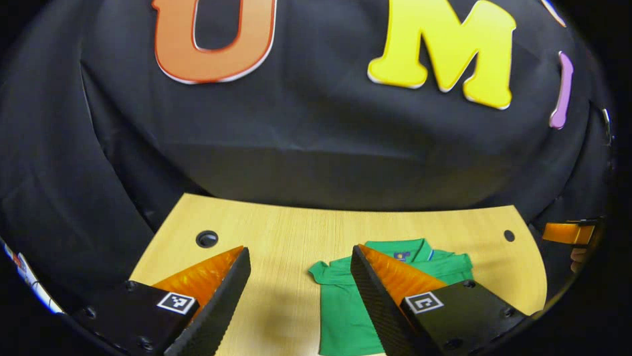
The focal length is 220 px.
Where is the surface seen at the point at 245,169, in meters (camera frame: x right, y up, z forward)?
(-0.143, 0.018, 0.414)

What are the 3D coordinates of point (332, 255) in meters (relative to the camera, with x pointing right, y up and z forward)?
(0.033, -0.174, 0.394)

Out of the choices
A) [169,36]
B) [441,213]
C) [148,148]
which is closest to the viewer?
[169,36]

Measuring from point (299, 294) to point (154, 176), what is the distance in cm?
47.6

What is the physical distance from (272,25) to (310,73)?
0.114 metres

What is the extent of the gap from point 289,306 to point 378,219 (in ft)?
0.934

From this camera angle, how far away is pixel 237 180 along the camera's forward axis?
17.18 inches

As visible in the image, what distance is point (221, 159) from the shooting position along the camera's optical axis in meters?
0.399

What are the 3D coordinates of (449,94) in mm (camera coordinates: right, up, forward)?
(237, 161, 296)

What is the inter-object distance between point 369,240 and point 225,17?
548mm

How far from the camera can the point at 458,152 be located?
36.2 cm

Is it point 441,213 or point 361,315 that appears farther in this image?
point 441,213

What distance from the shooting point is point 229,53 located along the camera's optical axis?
0.270 meters

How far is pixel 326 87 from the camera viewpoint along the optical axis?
1.004 ft

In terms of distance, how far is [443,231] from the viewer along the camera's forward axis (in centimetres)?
43.4

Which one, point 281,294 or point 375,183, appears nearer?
point 281,294

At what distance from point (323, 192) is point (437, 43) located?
0.394 meters

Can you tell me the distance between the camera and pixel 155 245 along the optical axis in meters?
0.353

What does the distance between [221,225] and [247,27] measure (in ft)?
1.444

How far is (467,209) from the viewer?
1.593 feet

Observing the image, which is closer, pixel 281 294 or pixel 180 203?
pixel 281 294

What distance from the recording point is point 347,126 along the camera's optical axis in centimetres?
34.4

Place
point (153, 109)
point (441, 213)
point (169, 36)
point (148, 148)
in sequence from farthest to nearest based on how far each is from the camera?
point (441, 213), point (148, 148), point (153, 109), point (169, 36)
